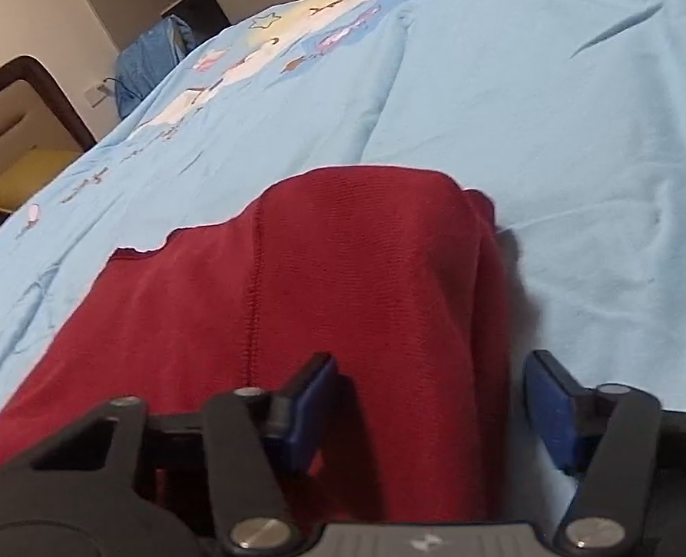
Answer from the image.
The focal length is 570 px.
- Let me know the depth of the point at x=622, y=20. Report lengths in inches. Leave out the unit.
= 10.9
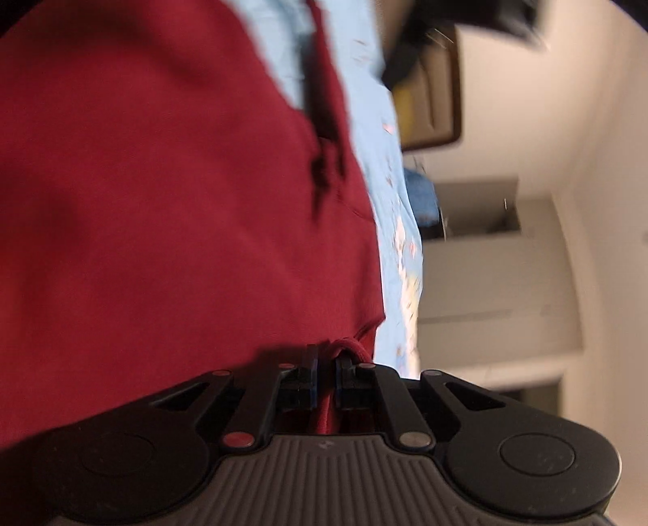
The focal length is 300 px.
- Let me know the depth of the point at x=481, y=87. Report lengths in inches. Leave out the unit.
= 65.3
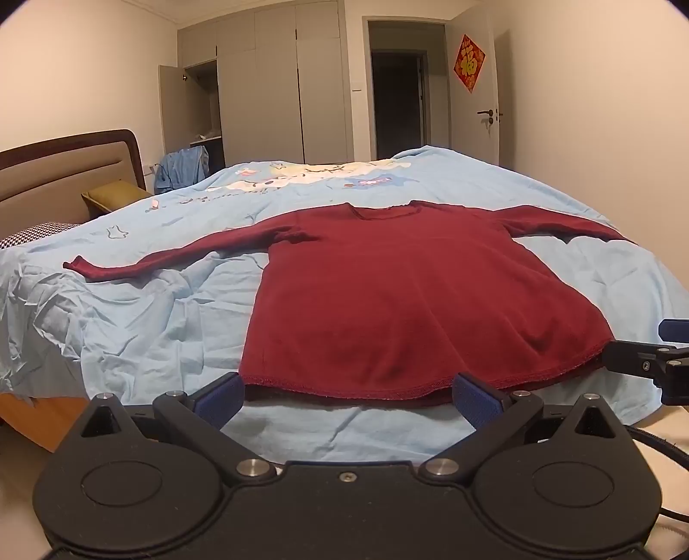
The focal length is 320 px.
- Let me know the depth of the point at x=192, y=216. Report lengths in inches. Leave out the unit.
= 31.9
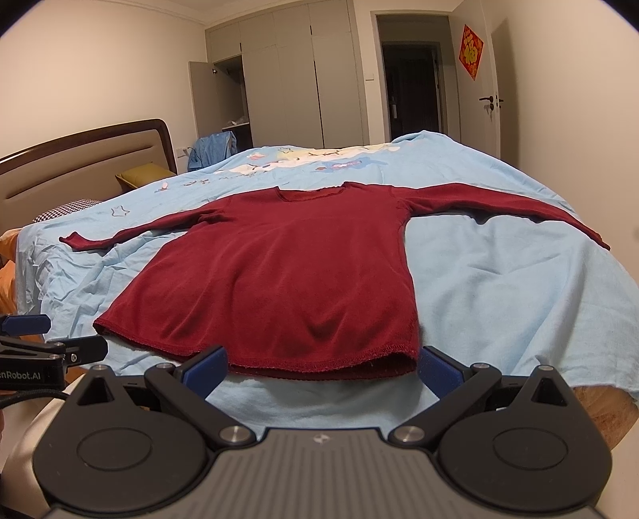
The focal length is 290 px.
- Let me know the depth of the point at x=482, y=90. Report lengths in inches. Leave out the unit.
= 72.1
